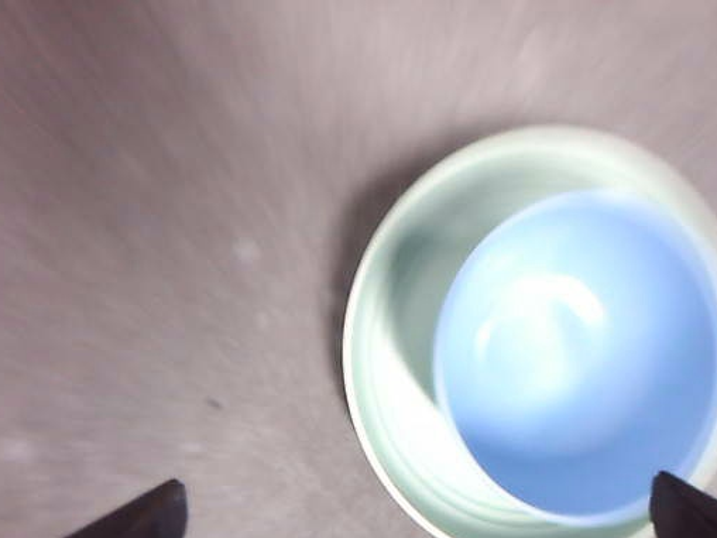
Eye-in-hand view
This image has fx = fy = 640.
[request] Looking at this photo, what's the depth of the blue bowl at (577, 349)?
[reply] Somewhere near 0.314 m.
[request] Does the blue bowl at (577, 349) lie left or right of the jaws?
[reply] Going by the photo, right.
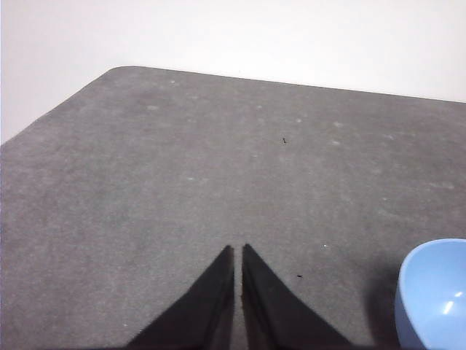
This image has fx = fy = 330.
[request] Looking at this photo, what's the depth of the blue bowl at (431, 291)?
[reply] Somewhere near 0.243 m.
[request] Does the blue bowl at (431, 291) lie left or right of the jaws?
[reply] Going by the photo, right.
